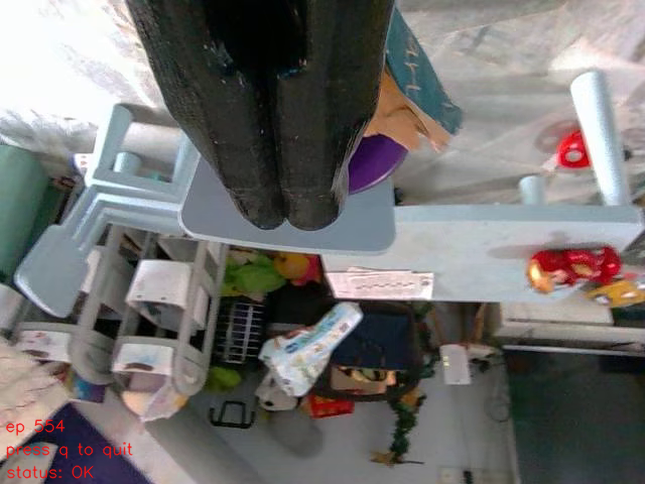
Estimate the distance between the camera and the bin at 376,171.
57.8 cm.
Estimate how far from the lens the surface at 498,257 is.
102.5 cm.
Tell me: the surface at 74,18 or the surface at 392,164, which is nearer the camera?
The surface at 392,164.
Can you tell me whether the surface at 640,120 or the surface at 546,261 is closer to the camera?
The surface at 546,261.
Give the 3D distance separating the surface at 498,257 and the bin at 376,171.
59.6 cm.
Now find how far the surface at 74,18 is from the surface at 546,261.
130.6 cm.
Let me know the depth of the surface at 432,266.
109.8 cm.
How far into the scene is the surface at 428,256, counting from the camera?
104.7 cm.
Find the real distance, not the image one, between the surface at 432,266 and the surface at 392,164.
61.1 cm.
